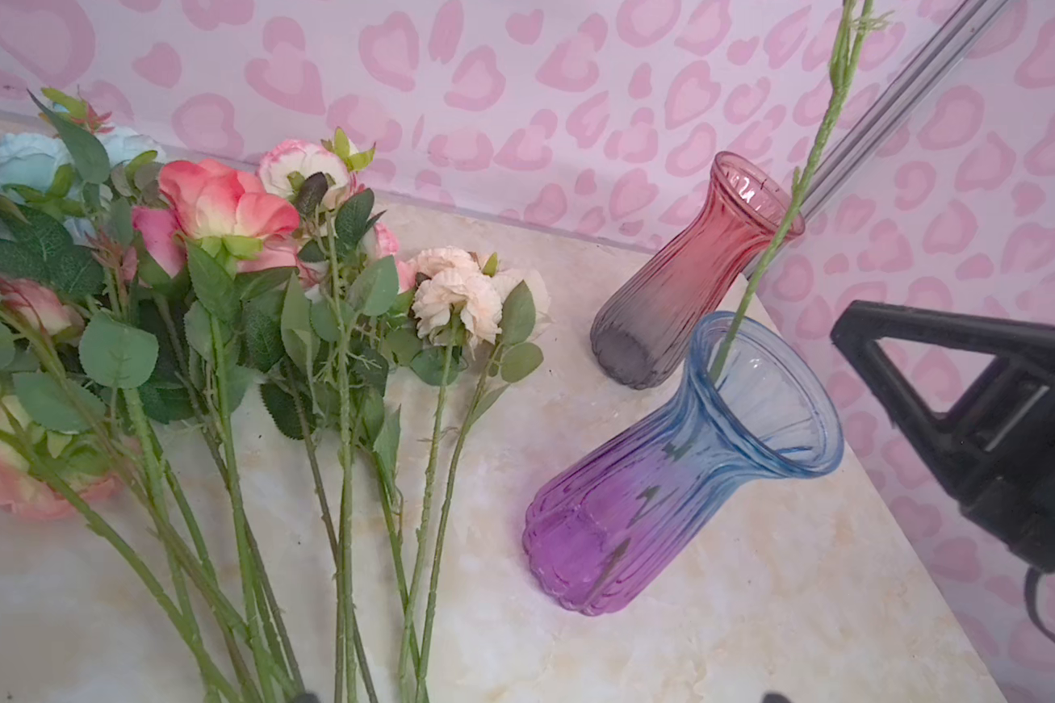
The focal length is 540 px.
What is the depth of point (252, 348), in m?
0.357
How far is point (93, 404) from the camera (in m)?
0.299
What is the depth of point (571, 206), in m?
0.723
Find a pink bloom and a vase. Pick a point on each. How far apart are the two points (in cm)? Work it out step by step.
Pink bloom: at (219, 198), depth ≈ 36.9 cm
Vase: at (617, 514), depth ≈ 34.7 cm
Offset across the image ≈ 33.2 cm
Depth offset = 36.9 - 34.7 = 2.2 cm
Distance = √(offset across the image² + depth offset²) = √(33.2² + 2.2²) = 33.3 cm
